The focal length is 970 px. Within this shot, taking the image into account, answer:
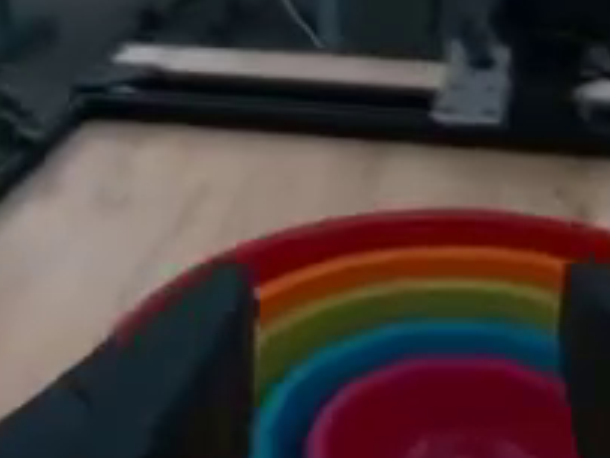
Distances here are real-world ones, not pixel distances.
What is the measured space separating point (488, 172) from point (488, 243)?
0.283 meters

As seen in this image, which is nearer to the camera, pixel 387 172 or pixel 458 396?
pixel 458 396

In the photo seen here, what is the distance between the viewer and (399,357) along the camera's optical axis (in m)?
0.402

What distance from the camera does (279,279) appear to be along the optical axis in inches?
15.91

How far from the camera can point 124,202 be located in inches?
26.29

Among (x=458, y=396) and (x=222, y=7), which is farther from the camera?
(x=222, y=7)

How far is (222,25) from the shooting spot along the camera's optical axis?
11.284 ft

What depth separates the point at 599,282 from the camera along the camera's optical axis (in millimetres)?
99

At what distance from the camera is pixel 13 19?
367.8cm

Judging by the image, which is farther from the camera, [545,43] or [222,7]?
[222,7]

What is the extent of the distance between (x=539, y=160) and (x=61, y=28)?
3.167 m

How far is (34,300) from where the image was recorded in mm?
567

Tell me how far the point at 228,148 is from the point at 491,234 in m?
0.354

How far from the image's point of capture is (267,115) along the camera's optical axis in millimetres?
766

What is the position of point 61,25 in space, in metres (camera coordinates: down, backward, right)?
(-0.771, -3.634, -0.919)

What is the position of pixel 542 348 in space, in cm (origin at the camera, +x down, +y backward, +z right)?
(4.8, -39.4, 9.6)

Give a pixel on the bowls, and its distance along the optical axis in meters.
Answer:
[423, 447], 0.380 meters

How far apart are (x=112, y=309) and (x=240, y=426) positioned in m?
0.471
